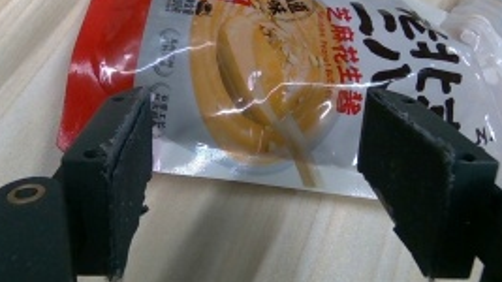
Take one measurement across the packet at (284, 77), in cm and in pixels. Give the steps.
Actual size ≈ 14.5 cm
Edge pixels: (78, 40), (500, 117)
Size in pixels = √((500 − 78)² + (117 − 40)²) = 429 px
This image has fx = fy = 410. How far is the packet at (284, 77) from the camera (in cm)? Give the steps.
Depth = focal length × actual size / size in pixels = 410 × 14.5 / 429 = 13.9 cm
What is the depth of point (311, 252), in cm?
12.8
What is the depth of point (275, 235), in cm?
12.9
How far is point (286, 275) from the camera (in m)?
0.125
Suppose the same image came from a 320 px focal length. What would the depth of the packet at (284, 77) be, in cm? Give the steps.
Depth = focal length × actual size / size in pixels = 320 × 14.5 / 429 = 10.8 cm
